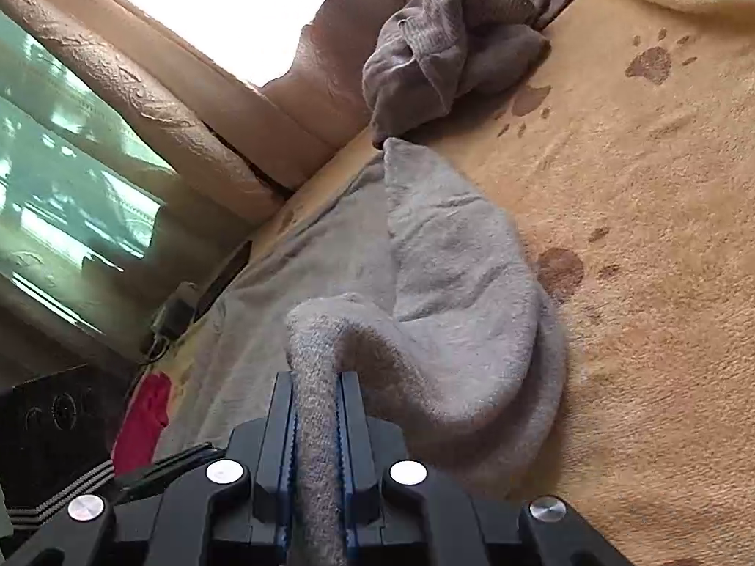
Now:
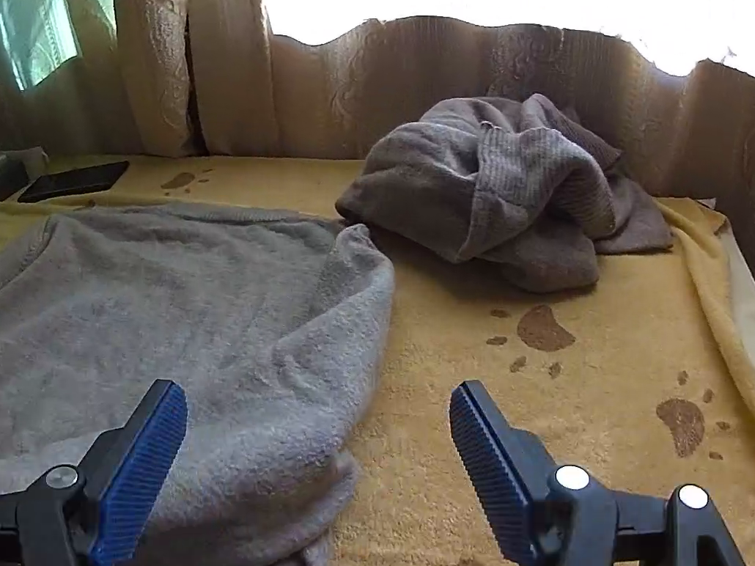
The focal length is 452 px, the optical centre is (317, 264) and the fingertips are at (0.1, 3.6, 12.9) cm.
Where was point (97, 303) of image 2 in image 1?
[276, 314]
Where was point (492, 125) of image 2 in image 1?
[405, 19]
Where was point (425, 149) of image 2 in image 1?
[381, 68]
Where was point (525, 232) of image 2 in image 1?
[468, 58]
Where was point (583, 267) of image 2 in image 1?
[528, 43]
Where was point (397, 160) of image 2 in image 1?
[375, 89]
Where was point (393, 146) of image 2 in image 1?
[368, 83]
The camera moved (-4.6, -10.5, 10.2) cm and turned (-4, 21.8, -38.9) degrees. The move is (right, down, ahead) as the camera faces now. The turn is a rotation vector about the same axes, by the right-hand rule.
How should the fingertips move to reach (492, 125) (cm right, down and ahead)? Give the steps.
Match in image 1: (405, 19)
Lens distortion: too large to triangulate
Depth ≈ 31.2 cm
Right of the camera ≈ 13.2 cm
Down from the camera ≈ -10.5 cm
From the fingertips = (right, down, depth) − fingertips = (13.2, -10.5, 31.2) − (0.1, 3.6, 12.9) = (13.1, -14.1, 18.3) cm
If I closed now, would that point be between the fingertips? no
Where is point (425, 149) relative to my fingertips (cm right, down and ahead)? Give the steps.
Match in image 1: (381, 68)
Lens distortion: too large to triangulate
Depth ≈ 31.9 cm
Right of the camera ≈ 8.0 cm
Down from the camera ≈ -8.4 cm
From the fingertips = (right, down, depth) − fingertips = (8.0, -8.4, 31.9) − (0.1, 3.6, 12.9) = (7.9, -12.0, 19.0) cm
If I closed now, would that point be between the fingertips? no
